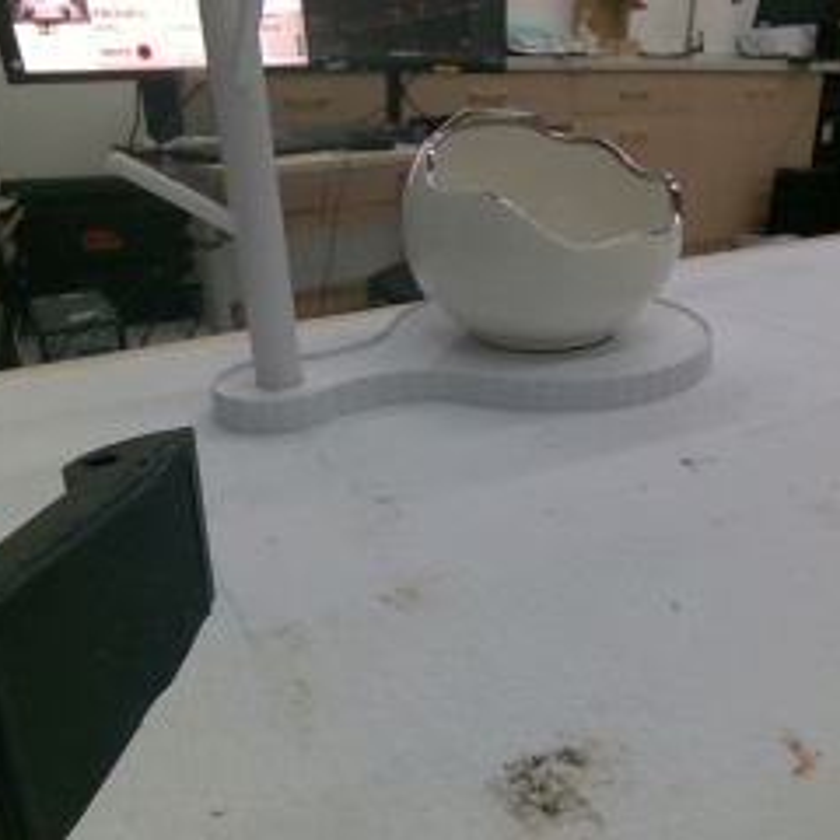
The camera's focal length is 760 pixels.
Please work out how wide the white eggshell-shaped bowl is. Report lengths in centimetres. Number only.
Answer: 12.3
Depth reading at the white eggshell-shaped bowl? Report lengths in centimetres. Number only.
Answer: 32.4
